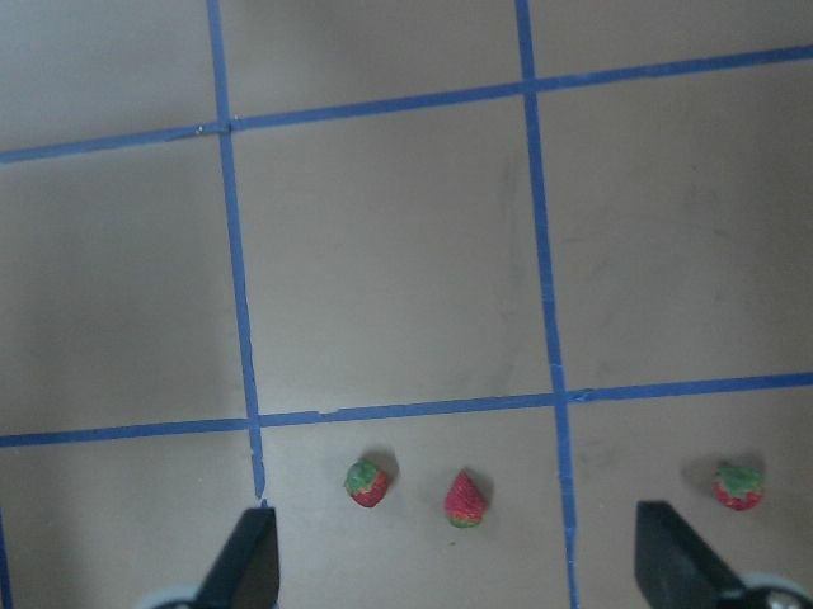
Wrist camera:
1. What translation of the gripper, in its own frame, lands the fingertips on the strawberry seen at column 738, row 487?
0.221 m right, 0.098 m down, 0.253 m forward
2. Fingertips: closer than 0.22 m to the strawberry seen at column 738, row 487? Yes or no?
no
